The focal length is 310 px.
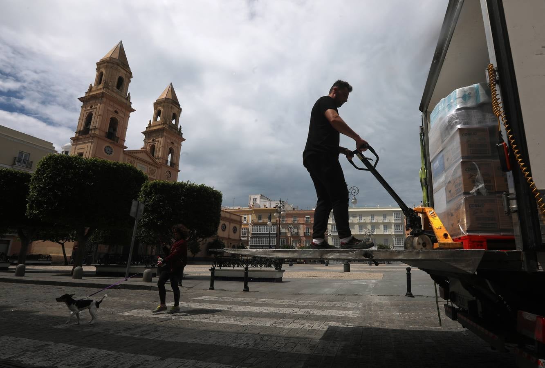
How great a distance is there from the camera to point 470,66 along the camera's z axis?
3.65m

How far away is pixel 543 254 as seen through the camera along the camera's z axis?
203 centimetres

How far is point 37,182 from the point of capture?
1841cm

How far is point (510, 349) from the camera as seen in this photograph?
90.4 inches

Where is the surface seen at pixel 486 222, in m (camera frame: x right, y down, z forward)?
(1.83, 0.33, 2.63)

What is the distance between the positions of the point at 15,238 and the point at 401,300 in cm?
4389

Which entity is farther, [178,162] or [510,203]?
[178,162]

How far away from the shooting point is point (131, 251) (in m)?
10.5

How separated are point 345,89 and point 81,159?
20.5m

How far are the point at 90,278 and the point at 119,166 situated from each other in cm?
779

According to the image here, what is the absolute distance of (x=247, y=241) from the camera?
257 ft

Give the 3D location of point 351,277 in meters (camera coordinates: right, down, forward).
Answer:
(4.28, 5.09, 16.70)

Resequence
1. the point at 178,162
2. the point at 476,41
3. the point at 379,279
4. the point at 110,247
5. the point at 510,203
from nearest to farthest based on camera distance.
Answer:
the point at 510,203 → the point at 476,41 → the point at 379,279 → the point at 110,247 → the point at 178,162

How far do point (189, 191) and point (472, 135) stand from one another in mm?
19292

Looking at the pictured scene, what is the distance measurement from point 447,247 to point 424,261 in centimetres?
22

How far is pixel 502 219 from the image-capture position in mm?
2572

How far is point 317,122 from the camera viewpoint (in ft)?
11.6

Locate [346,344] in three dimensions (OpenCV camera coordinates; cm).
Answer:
(97, 210, 404)

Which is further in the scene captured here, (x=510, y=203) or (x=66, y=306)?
(x=66, y=306)

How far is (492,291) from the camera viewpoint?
2.59m

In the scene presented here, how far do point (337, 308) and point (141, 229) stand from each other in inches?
784

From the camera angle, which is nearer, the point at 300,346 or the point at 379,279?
the point at 300,346

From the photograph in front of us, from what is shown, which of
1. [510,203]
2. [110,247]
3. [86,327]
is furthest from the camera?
[110,247]
